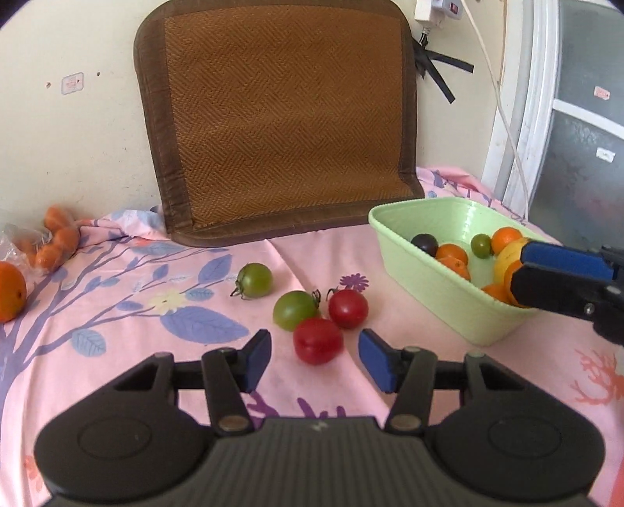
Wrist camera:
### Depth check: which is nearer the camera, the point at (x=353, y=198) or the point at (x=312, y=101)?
point at (x=312, y=101)

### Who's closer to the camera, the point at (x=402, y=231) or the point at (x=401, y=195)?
point at (x=402, y=231)

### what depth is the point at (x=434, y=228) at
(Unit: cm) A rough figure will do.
31

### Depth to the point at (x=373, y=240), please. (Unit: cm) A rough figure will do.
32

